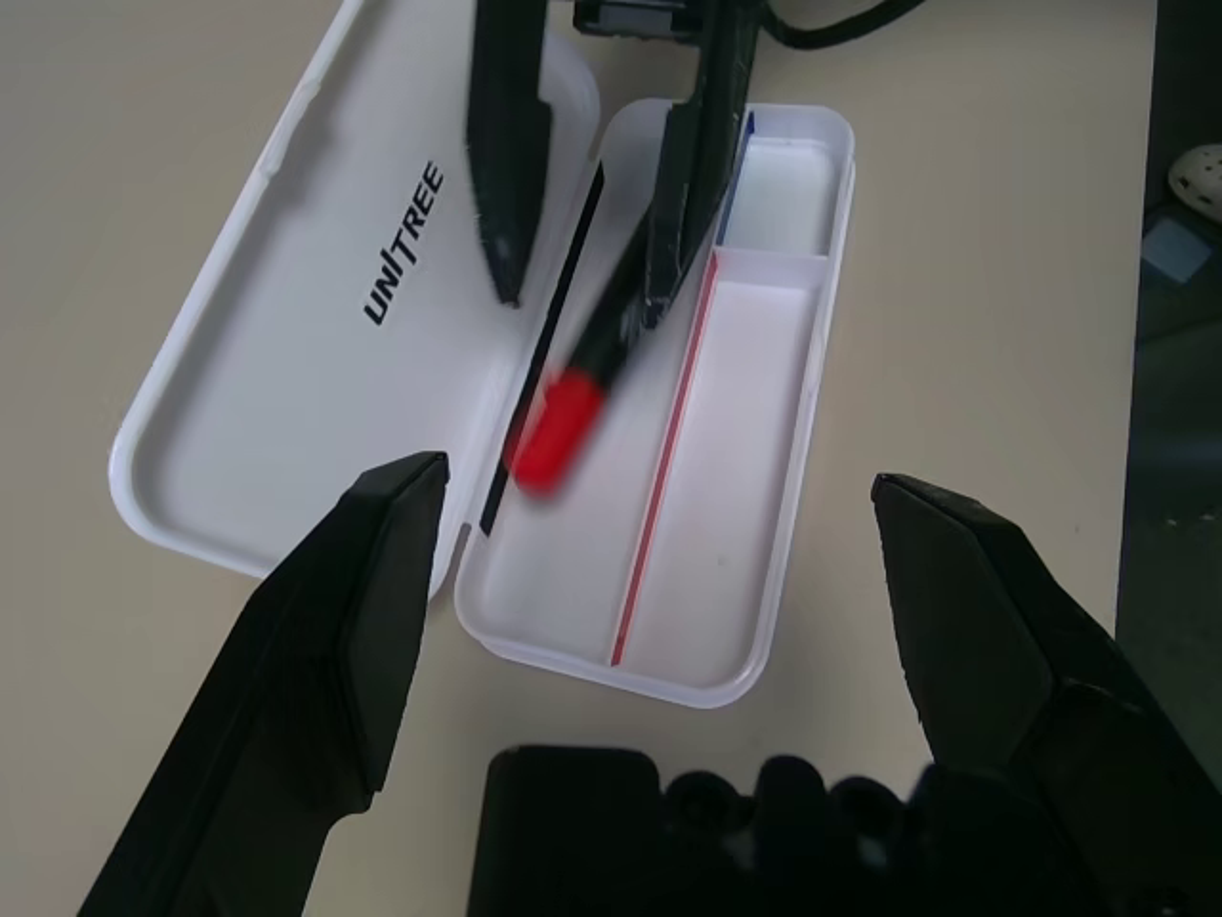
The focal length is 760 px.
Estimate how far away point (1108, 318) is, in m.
0.22
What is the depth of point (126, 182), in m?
0.32
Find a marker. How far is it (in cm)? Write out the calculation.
Pixel: (575, 396)
Endpoints: (576, 346), (622, 370)
Size in the image = √((622 - 576)² + (370 - 346)²) = 52 px
Actual size ≈ 1.6 cm
Depth = focal length × actual size / size in the image = 760 × 1.6 / 52 = 23.4 cm
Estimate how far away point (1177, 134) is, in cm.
108.8
